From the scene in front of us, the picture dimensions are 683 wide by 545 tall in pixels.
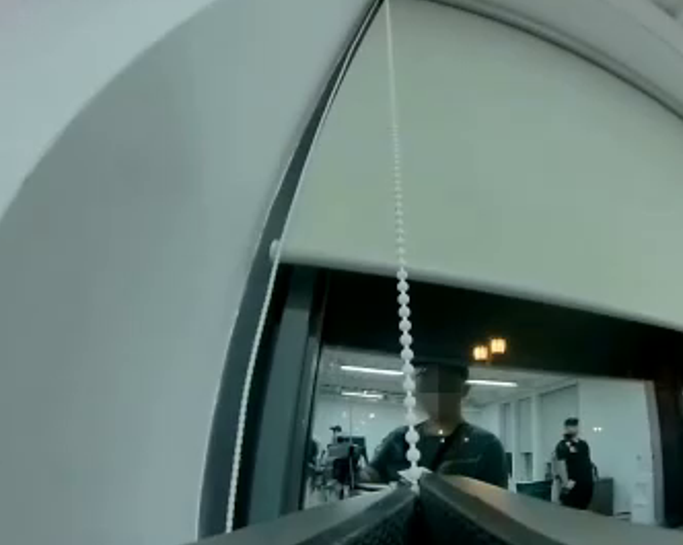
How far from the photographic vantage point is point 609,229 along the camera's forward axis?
349mm

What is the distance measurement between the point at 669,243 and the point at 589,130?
282mm

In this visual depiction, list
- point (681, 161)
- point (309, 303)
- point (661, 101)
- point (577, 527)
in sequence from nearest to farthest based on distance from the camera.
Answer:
1. point (577, 527)
2. point (309, 303)
3. point (681, 161)
4. point (661, 101)

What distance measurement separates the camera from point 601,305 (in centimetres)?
28.4

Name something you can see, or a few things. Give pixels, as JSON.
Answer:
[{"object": "white bead chain", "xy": [400, 225]}]

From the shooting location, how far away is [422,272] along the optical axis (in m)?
0.303

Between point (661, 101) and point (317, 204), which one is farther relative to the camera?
point (661, 101)

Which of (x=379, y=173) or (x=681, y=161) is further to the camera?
(x=681, y=161)

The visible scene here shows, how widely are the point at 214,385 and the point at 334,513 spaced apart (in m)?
0.227

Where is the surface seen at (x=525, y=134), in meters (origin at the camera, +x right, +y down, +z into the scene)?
(0.288, -0.241, 0.445)

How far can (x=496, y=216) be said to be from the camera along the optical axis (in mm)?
344

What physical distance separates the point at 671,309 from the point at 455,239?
34.5 centimetres

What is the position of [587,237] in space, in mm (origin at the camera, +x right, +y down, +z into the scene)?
(322, -61, 336)

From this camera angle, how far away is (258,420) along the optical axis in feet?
0.949

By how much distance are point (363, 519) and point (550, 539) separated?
49mm

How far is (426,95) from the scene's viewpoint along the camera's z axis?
47.6 centimetres

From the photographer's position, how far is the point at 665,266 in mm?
322

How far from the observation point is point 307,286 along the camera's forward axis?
0.366 meters
